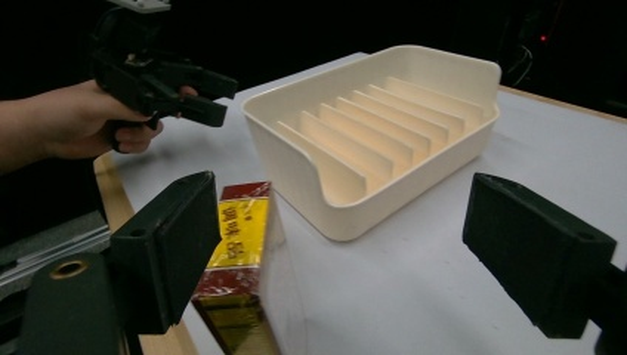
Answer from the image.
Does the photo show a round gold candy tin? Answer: Nope
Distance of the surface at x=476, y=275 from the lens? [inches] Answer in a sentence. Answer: The surface at x=476, y=275 has a depth from the camera of 9.3 inches.
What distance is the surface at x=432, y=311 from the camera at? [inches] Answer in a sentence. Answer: The z-distance from the camera to the surface at x=432, y=311 is 8.7 inches.
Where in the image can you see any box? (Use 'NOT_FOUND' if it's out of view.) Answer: x=241, y=244
